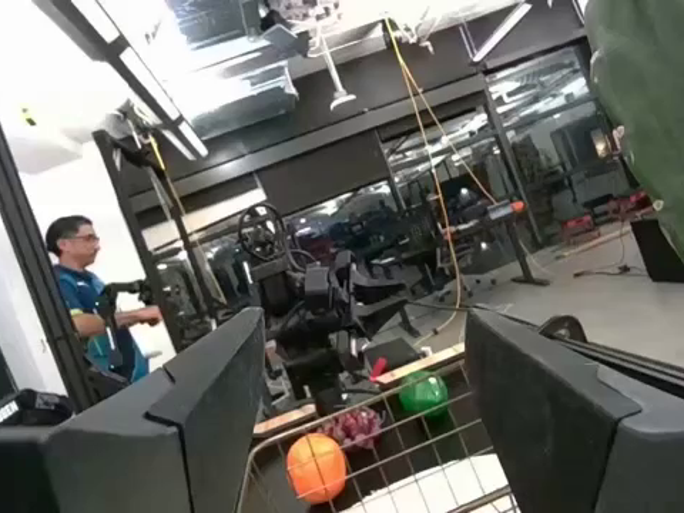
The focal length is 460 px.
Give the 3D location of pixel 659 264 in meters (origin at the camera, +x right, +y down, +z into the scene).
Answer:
(2.215, 0.054, 3.270)

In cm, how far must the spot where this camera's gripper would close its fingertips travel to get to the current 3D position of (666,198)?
15.8

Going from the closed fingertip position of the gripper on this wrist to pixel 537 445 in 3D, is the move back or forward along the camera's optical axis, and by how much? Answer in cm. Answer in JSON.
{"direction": "back", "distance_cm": 3.3}

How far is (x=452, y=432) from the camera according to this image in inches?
22.35

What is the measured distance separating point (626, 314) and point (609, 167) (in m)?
2.361

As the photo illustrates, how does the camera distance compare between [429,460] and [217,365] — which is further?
[429,460]

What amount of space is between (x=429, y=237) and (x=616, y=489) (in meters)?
4.433

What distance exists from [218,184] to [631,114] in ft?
13.643

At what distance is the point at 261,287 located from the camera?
65.9 cm

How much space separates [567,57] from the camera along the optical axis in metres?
4.651

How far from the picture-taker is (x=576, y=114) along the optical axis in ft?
15.402

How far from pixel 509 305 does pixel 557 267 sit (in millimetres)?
944

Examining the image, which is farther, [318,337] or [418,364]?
[418,364]

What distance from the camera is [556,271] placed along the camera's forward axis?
472.3 centimetres

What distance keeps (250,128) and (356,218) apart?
49.74 inches

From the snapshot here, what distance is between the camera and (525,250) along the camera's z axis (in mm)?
4584

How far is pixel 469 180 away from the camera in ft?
14.746

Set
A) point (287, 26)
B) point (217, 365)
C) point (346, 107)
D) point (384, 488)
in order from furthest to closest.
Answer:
point (346, 107), point (287, 26), point (384, 488), point (217, 365)

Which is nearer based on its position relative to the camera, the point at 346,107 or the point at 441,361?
the point at 441,361

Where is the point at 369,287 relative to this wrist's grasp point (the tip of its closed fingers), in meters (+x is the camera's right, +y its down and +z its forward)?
(0.034, 0.028, 0.597)

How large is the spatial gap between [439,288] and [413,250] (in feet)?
1.794

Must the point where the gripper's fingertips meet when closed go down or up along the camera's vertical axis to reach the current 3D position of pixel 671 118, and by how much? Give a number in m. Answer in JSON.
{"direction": "up", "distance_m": 0.071}

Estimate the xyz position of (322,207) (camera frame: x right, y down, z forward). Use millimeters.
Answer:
(-179, -452, 4270)

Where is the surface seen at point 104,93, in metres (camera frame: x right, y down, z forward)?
(-1.608, -1.106, 3.083)

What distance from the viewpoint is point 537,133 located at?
465.2 centimetres

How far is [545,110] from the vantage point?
4650mm

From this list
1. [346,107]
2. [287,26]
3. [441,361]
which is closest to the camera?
[441,361]
